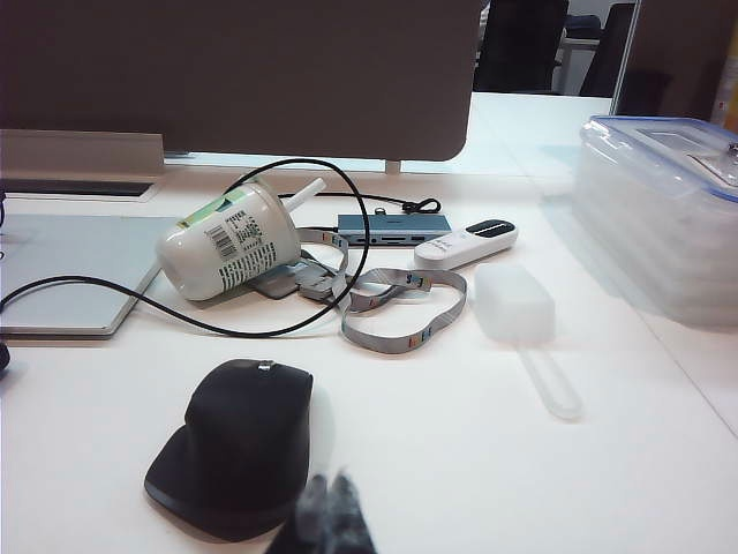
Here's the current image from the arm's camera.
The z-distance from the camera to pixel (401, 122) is 74 centimetres.
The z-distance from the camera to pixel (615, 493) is 29 centimetres.
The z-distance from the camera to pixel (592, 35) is 383 centimetres.
